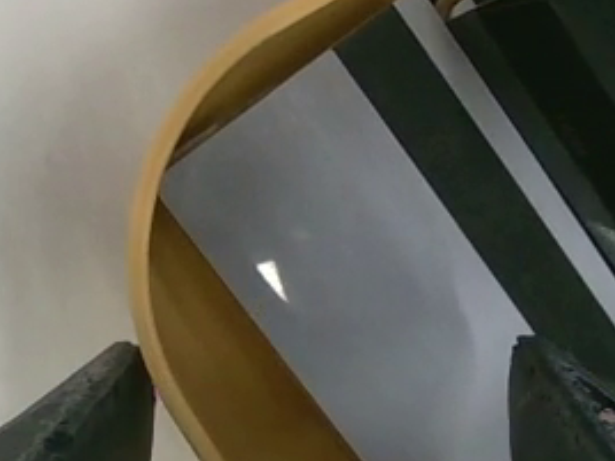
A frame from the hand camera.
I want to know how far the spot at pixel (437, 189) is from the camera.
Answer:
~160 millimeters
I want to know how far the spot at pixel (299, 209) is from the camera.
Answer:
~155 millimeters
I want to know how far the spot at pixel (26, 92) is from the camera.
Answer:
~164 millimeters
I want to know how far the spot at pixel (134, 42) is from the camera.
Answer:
~168 millimeters
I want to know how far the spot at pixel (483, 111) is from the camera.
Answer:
~160 millimeters
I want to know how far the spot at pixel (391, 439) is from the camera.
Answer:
~161 millimeters
